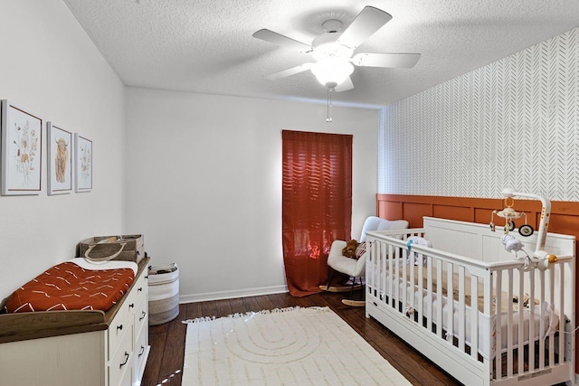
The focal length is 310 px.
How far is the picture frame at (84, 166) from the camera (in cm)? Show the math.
Endpoints: (83, 136), (84, 192)
Actual size ≈ 36.5 cm
Apparent size = √((84 - 83)² + (192 - 136)²) = 56 px
Depth = focal length · actual size / apparent size = 310 · 36.5 / 56 = 202.1 cm
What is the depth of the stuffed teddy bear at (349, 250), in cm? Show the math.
Endpoints: (352, 239), (349, 257)
Actual size ≈ 21.9 cm
Apparent size = √((352 - 349)² + (257 - 239)²) = 18 px
Depth = focal length · actual size / apparent size = 310 · 21.9 / 18 = 377.2 cm
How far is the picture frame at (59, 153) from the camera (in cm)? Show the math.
Endpoints: (50, 121), (51, 195)
Actual size ≈ 39.4 cm
Apparent size = √((51 - 50)² + (195 - 121)²) = 74 px
Depth = focal length · actual size / apparent size = 310 · 39.4 / 74 = 165.1 cm
